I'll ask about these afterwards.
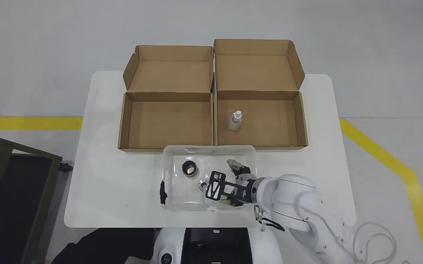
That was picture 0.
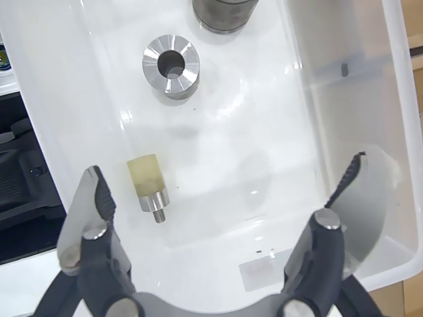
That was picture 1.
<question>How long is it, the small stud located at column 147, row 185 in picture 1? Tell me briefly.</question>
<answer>Probably 6.4 cm.</answer>
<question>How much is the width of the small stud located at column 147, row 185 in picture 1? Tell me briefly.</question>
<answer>Somewhere near 2.6 cm.</answer>
